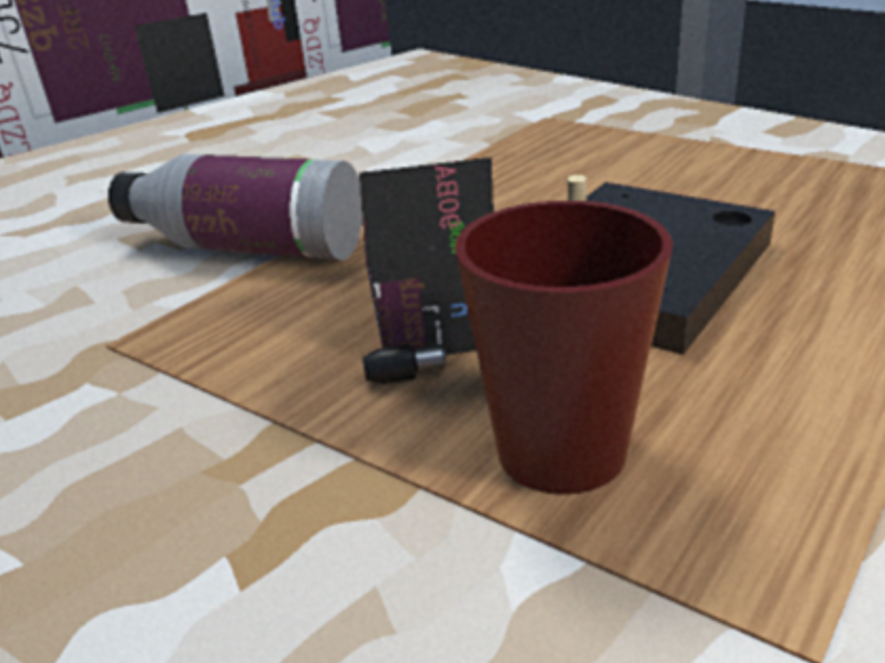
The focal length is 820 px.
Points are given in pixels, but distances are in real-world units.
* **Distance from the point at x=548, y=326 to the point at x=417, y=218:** 11 cm
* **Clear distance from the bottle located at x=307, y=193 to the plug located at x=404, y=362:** 10 cm
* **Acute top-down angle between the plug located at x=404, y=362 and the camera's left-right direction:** 9 deg
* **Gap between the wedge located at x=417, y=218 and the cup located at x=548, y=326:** 4 cm
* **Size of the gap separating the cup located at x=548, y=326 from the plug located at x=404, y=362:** 4 cm
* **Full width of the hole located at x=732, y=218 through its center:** 2 cm
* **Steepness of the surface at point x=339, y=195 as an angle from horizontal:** 90 deg
